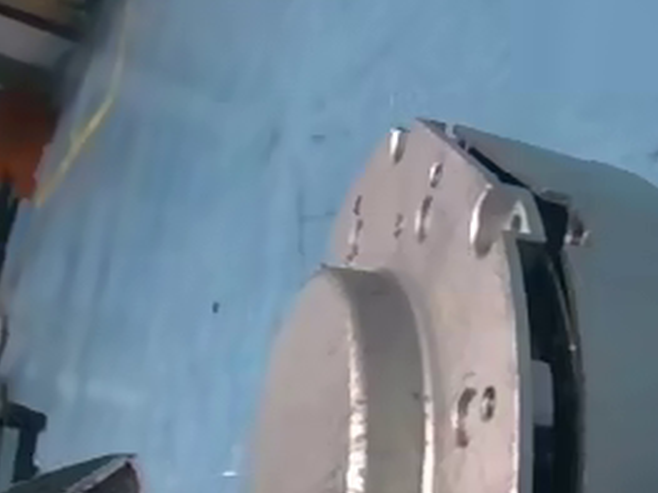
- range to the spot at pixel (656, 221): 103 mm.
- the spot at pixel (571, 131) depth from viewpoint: 176 mm.
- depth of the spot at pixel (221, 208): 370 mm.
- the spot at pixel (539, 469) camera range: 86 mm.
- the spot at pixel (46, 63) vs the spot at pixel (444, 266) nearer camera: The spot at pixel (444, 266).
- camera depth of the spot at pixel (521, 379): 87 mm.
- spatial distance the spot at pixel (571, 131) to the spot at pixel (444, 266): 79 mm.
